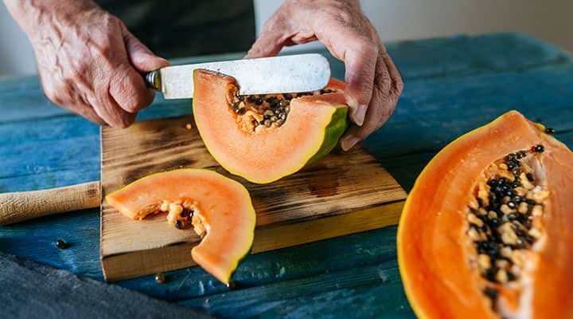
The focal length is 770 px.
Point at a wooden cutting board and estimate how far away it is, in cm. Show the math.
Position in the image: (274, 204)
Endpoints: (103, 202), (403, 197)
Span in the image = sqrt((403 - 103)^2 + (202 - 197)^2) = 300 px
True span ≈ 26.1 cm
Depth = focal length * true span / span in the image = 770 * 26.1 / 300 = 67.0 cm
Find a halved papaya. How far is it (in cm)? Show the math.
Position in the image: (266, 127)
Endpoints: (196, 120), (342, 131)
Span in the image = sqrt((342 - 196)^2 + (131 - 120)^2) = 146 px
True span ≈ 12.9 cm
Depth = focal length * true span / span in the image = 770 * 12.9 / 146 = 68.0 cm
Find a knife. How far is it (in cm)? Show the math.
Position in the image: (248, 76)
Endpoints: (146, 80), (329, 71)
Span in the image = sqrt((329 - 146)^2 + (80 - 71)^2) = 183 px
True span ≈ 16.2 cm
Depth = focal length * true span / span in the image = 770 * 16.2 / 183 = 68.2 cm
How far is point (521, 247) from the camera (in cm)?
57.8
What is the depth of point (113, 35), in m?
0.759
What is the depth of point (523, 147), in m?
0.668
